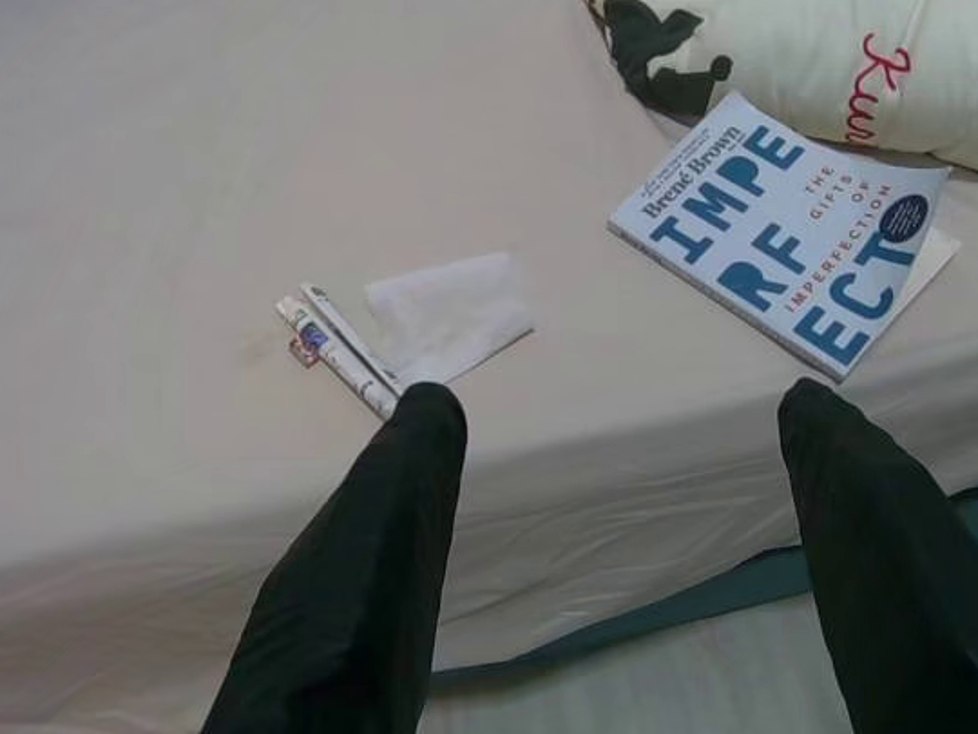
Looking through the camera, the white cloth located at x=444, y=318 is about 0.473 metres away.
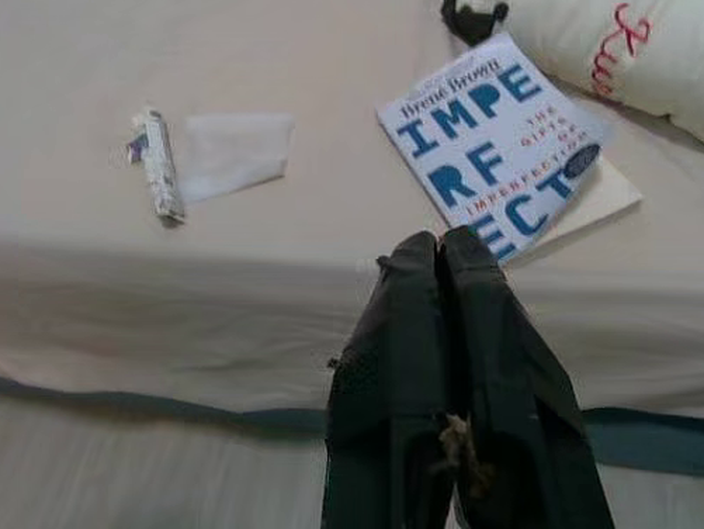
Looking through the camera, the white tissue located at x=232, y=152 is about 0.506 metres away.
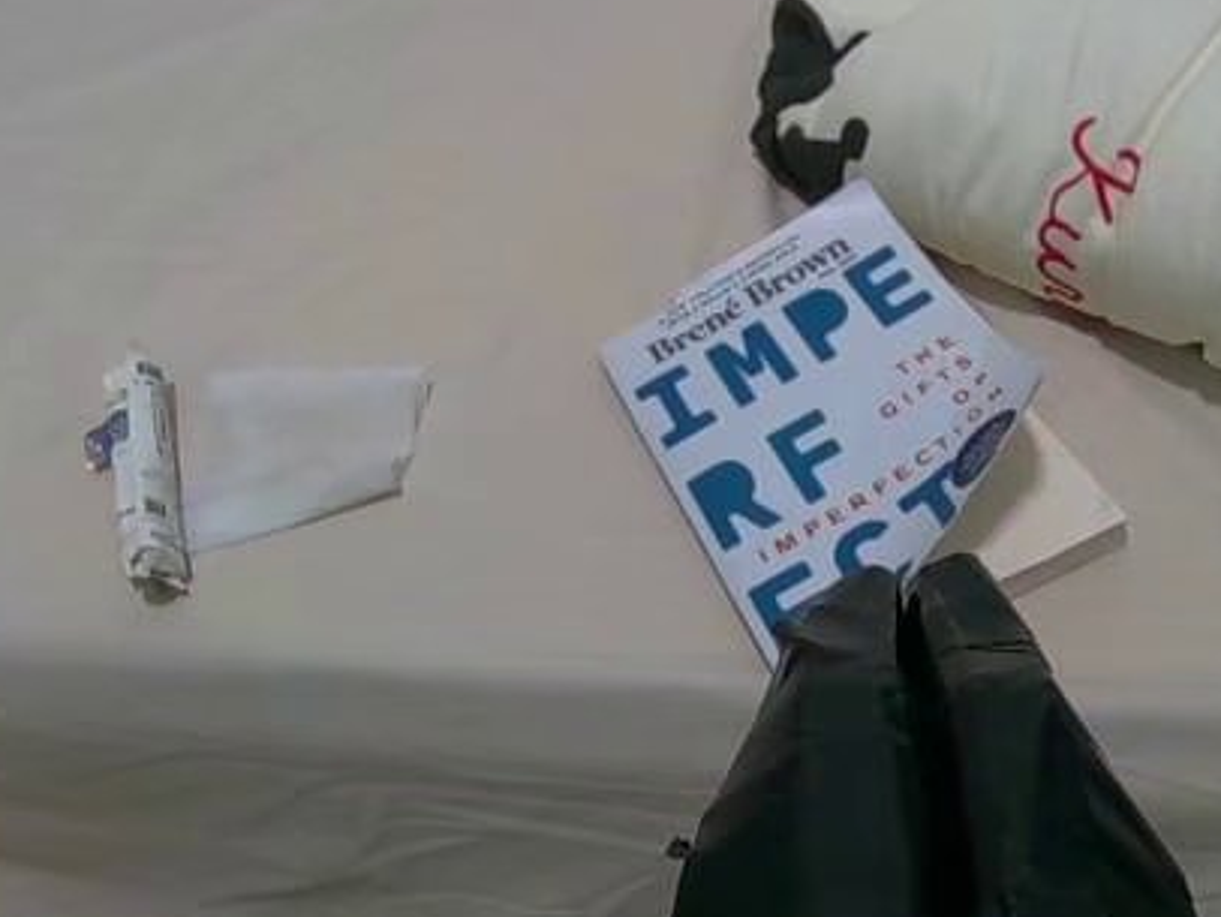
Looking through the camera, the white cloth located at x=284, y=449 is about 0.515 metres away.
